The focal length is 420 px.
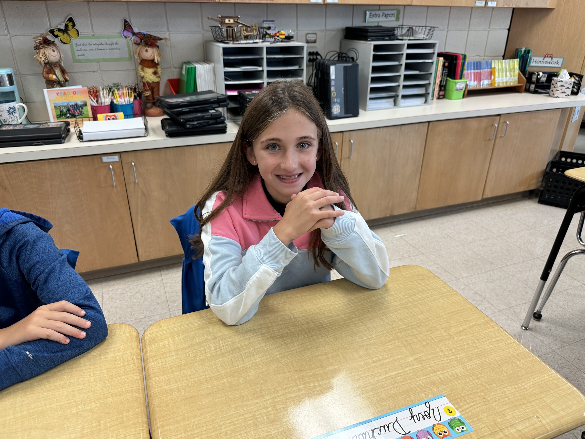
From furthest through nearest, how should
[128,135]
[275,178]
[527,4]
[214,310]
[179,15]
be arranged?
1. [527,4]
2. [179,15]
3. [128,135]
4. [275,178]
5. [214,310]

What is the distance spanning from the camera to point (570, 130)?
3.45 metres

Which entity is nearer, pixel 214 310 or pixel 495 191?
pixel 214 310

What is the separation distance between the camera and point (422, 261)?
2.64 meters

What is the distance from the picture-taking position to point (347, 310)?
1.02m

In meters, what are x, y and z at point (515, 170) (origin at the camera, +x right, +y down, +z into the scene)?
(1.76, -0.39, 3.31)

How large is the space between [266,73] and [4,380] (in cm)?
215

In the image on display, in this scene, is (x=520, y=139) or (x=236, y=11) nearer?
(x=236, y=11)

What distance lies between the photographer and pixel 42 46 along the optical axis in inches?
88.7

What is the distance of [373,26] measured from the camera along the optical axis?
282 centimetres

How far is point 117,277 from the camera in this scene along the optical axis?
2469 millimetres

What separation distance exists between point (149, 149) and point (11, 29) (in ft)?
3.33

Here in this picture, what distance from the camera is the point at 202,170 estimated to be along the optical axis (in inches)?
91.1

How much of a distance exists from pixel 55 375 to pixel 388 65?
2668mm

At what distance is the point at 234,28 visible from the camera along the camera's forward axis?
242 cm

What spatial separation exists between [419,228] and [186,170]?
1735mm

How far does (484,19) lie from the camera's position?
3.44 metres

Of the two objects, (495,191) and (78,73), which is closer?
(78,73)

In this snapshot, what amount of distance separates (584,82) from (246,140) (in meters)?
3.52

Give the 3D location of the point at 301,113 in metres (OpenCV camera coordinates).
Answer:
(0.03, -0.28, 1.12)

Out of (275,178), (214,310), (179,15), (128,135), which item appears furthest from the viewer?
(179,15)

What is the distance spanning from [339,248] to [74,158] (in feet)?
5.16

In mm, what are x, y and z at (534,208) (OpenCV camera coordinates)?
(1955, -86, 3400)
